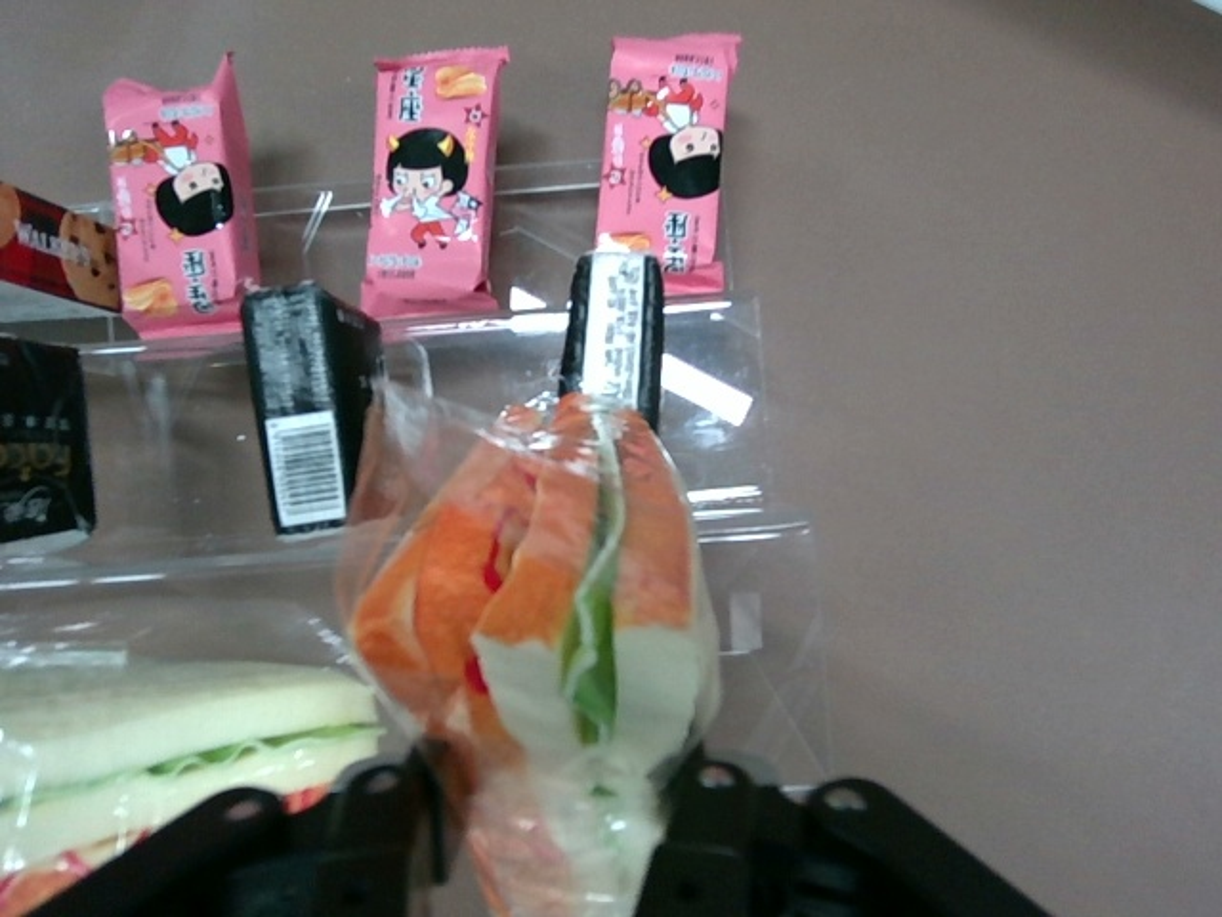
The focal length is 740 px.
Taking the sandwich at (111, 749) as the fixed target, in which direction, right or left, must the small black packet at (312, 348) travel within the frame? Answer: left
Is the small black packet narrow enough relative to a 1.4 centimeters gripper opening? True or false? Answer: false
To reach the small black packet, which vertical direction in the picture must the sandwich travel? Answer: up
